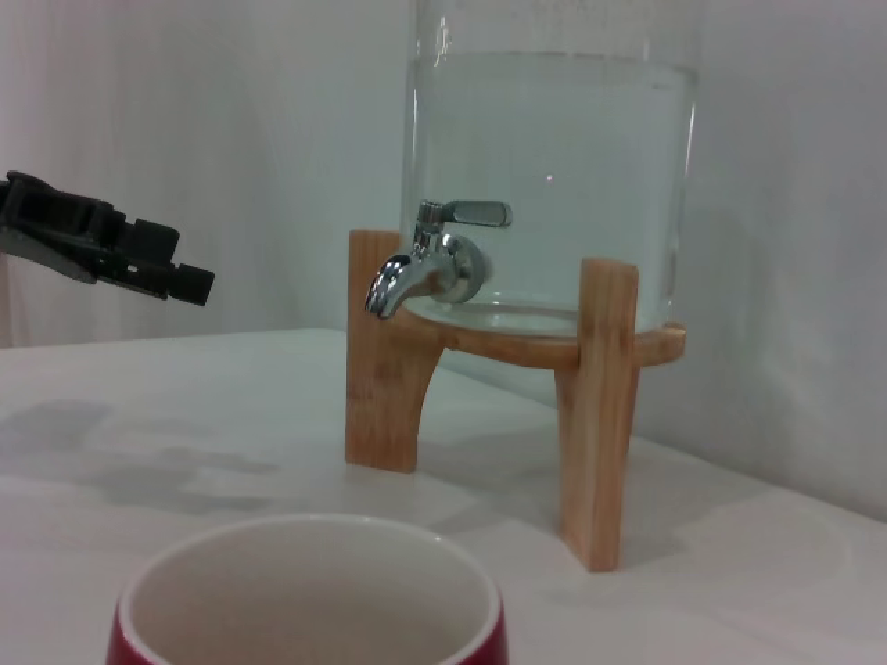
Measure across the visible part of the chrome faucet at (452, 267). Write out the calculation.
Physical size ≈ 4.0 cm
Endpoints: (413, 242), (481, 285)
Apparent size = √((481 - 413)² + (285 - 242)²) = 80 px
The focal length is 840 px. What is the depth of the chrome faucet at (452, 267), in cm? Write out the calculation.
Distance from the camera = focal length × physical size / apparent size = 840 × 4.0 / 80 = 42.0 cm
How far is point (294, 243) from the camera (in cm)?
95.7
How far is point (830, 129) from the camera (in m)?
0.493
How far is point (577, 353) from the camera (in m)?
0.400
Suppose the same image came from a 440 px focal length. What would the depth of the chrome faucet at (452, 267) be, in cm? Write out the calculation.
Distance from the camera = focal length × physical size / apparent size = 440 × 4.0 / 80 = 22.0 cm
